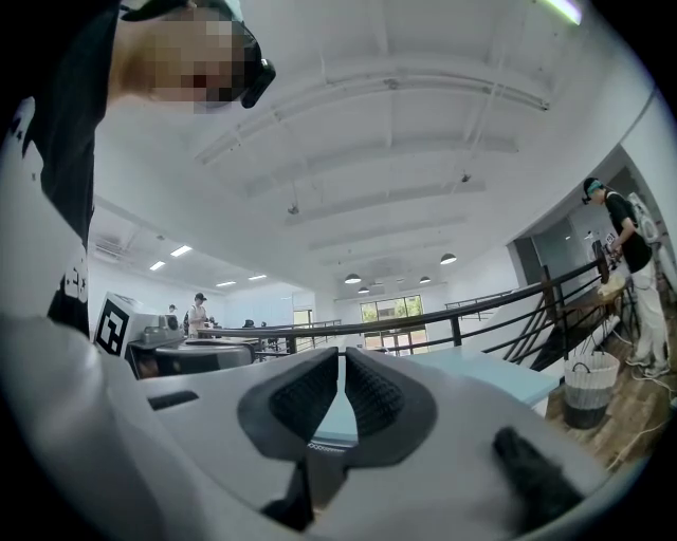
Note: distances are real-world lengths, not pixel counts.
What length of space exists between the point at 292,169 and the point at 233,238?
5.835ft

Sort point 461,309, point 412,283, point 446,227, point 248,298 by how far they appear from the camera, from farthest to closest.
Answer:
point 412,283 > point 248,298 > point 446,227 > point 461,309

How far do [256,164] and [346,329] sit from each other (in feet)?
10.15

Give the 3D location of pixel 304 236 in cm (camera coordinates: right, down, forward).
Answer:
(-124.2, -111.8, 529.5)

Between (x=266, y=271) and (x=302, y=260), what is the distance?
1.94 metres

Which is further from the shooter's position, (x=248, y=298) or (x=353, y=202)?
(x=248, y=298)

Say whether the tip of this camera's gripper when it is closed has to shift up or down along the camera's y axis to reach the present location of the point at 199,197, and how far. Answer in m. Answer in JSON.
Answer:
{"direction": "up", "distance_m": 1.247}

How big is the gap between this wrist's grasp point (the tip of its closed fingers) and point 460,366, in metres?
1.00

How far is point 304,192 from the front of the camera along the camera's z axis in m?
3.42

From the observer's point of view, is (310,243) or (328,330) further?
(310,243)

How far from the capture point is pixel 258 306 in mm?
6245

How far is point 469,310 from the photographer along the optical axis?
1074 mm

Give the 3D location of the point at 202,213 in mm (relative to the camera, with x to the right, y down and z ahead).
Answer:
(-2298, -917, 2090)

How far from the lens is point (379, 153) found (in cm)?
246.9

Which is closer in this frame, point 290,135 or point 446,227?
point 290,135

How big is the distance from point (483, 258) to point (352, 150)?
520.9 cm

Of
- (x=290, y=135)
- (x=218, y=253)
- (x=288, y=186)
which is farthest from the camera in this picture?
(x=288, y=186)

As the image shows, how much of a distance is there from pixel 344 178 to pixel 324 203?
3.097 ft

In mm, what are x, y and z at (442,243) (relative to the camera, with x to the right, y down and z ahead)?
(4429, -1102, 6198)

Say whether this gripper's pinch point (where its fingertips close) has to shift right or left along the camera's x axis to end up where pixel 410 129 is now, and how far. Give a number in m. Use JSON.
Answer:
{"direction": "right", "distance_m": 1.204}

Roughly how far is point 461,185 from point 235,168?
5286 millimetres

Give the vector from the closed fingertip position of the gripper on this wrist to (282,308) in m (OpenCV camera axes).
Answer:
(-2.378, 1.571, 6.184)

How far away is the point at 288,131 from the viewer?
195.0 centimetres

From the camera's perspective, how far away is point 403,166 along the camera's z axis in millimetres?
2928

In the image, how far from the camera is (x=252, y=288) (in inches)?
255.98

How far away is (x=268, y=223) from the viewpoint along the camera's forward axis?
392.4 cm

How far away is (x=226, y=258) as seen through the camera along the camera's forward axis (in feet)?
8.59
